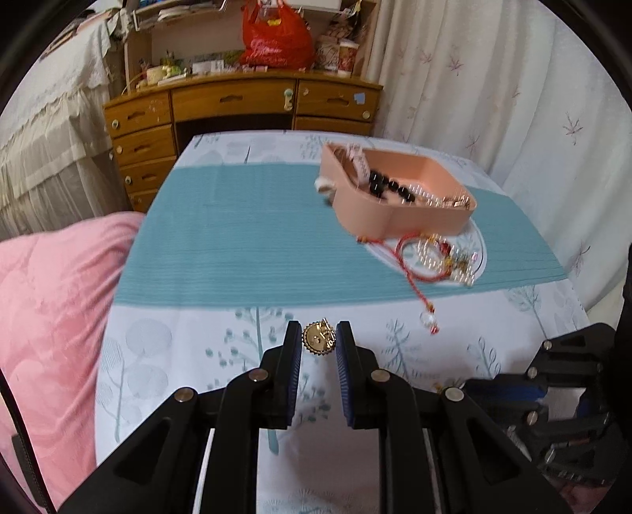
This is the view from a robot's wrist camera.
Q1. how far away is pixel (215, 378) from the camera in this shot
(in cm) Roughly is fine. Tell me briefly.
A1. The camera is separated from pixel (215, 378) by 14 centimeters.

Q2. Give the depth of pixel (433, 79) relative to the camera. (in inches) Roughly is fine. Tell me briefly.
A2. Pixel (433, 79) appears at a camera distance of 19 inches.

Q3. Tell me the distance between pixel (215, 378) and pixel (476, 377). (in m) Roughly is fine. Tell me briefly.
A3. The segment joining pixel (215, 378) and pixel (476, 377) has a length of 0.21 meters.

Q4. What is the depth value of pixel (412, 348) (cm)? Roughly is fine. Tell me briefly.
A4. The distance between the lens and pixel (412, 348) is 17 centimeters.

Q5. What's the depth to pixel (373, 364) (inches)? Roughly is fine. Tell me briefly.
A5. The estimated depth of pixel (373, 364) from the camera is 3 inches.

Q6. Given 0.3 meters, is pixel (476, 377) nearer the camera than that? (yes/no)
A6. Yes.

